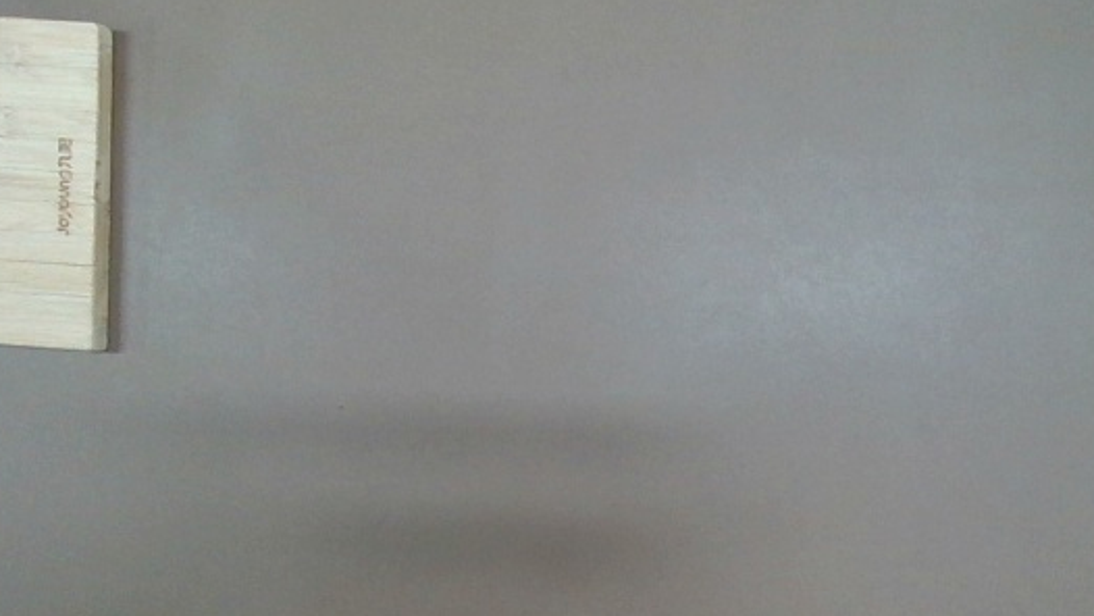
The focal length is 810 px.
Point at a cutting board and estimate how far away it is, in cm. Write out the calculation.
Location: (40, 73)
Edges: (40, 21), (40, 346)
Size in the image = 346 - 21 = 325 px
Actual size: about 23.6 cm
Depth = focal length * actual size / size in the image = 810 * 23.6 / 325 = 58.8 cm
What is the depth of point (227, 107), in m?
0.59
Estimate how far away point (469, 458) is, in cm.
59.7
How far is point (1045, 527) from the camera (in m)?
0.57
